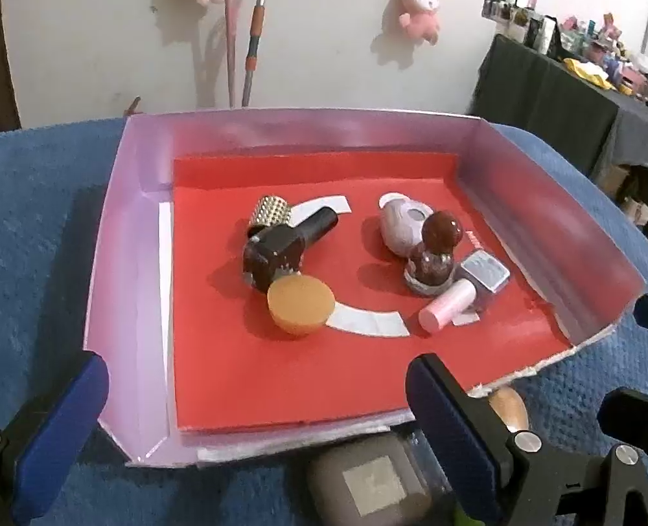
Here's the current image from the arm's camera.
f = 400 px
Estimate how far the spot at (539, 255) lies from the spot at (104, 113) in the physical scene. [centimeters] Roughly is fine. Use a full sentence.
In the real scene, the spot at (104, 113) and the spot at (539, 255) are separated by 142 cm, point to point.
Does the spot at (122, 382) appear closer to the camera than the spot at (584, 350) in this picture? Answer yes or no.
Yes
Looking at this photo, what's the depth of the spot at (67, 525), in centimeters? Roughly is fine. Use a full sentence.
Relative to the camera, the spot at (67, 525) sits at a depth of 12 cm.
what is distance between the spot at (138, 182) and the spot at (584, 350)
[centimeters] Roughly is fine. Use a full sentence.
The 3D distance between the spot at (138, 182) and the spot at (584, 350) comes to 37 cm.
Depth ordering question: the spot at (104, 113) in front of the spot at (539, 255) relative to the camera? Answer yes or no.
No
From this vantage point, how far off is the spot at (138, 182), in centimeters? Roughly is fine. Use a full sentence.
The distance between the camera and the spot at (138, 182) comes out to 28 cm.
